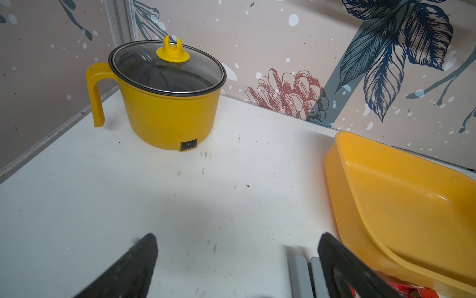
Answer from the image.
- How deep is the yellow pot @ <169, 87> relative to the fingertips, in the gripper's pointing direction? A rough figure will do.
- 17 centimetres.
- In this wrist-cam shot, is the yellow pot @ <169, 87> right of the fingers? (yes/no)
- No.
